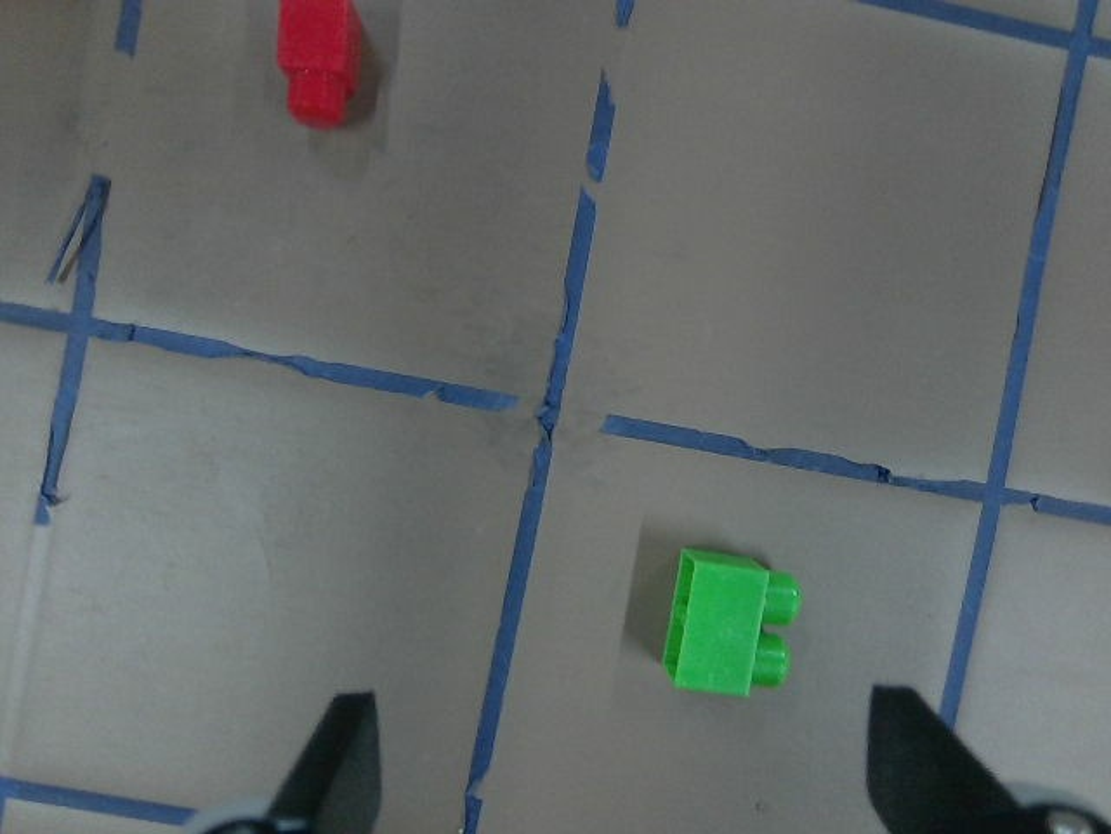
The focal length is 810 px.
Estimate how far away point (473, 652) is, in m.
0.42
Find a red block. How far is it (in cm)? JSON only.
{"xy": [318, 30], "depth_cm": 36.6}
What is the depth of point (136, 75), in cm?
39.3
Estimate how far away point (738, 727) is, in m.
0.43
